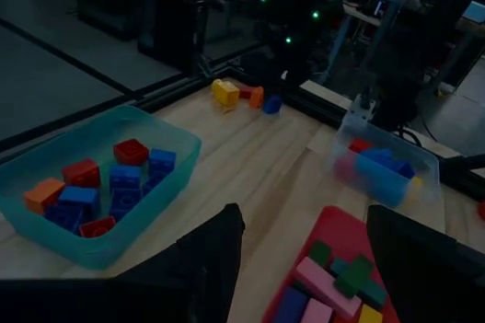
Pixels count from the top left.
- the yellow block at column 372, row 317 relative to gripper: 8.8 cm to the right, then 20.7 cm down, then 15.1 cm forward
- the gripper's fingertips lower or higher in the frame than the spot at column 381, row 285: higher
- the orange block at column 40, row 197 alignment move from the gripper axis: 25.0 cm to the left, then 7.2 cm down
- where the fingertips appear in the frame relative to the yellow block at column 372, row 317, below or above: above
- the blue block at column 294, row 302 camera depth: 30.6 cm
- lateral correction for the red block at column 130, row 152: left
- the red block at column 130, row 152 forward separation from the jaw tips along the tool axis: 27.4 cm
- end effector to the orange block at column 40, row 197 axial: 16.9 cm
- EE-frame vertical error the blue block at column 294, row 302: 17.9 cm down
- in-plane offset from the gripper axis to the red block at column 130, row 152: 20.8 cm to the left, then 5.7 cm down
